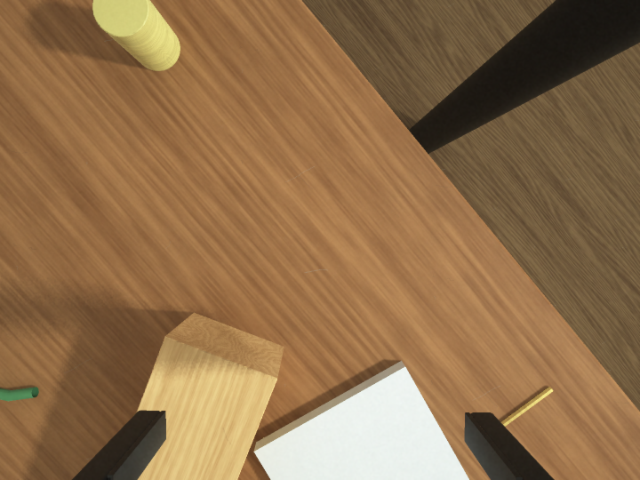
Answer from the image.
Q: Quick one: depth of point column 614, row 211 in centimeters? Answer in a sentence.
A: Relative to the camera, point column 614, row 211 sits at a depth of 116.6 centimeters.
Q: Compute the depth of the cylinder at column 139, row 31 in camera coordinates. I need it in centimeters. Answer in a sentence.
A: From the viewpoint of this photo, the cylinder at column 139, row 31 is 16.7 centimeters away.
Q: Depth to the tile at column 364, row 437, please. I need it in centimeters. Answer in a sentence.
A: The tile at column 364, row 437 is at a depth of 21.2 centimeters.
Q: What's the range from the camera to the block at column 209, row 398 in centimeters? Answer in a sentence.
A: Along the camera's viewing axis, the block at column 209, row 398 is 17.4 centimeters out.
Q: What is the depth value of point column 385, row 98 in centimeters? Answer in a sentence.
A: Measured from the camera, point column 385, row 98 is 113.2 centimeters away.
